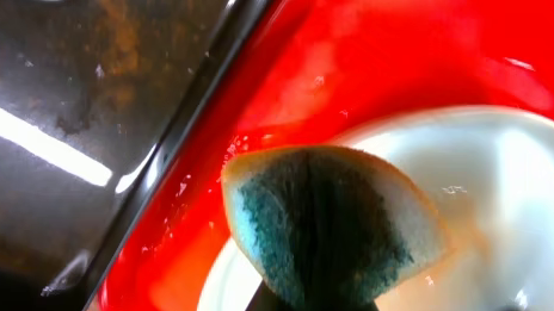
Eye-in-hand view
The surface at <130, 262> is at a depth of 19.5 cm.
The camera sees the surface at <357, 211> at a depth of 6.9 cm.
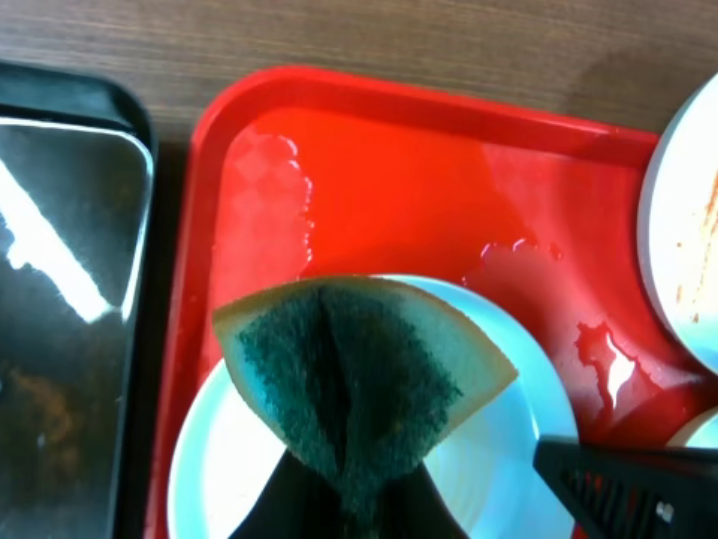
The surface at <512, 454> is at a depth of 24.1 cm.
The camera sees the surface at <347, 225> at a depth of 23.4 cm.
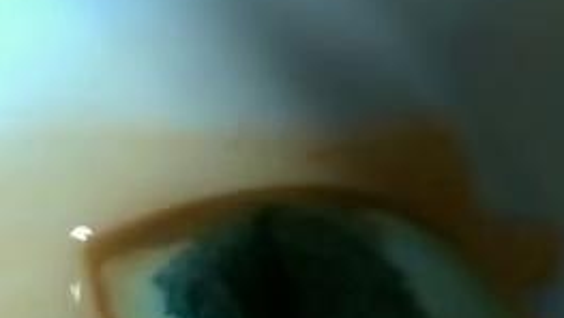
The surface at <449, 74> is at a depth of 8.2 cm.
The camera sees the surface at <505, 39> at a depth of 8.2 cm.
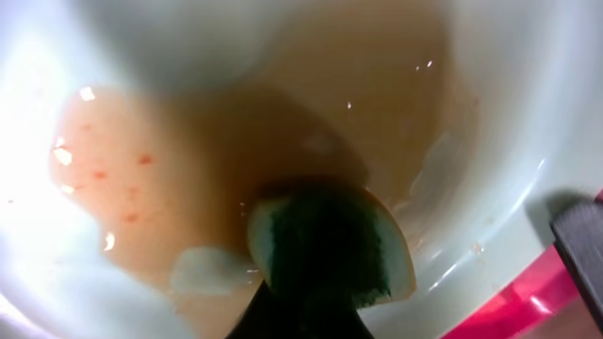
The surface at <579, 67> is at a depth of 9.0 cm.
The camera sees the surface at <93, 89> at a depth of 6.4 cm.
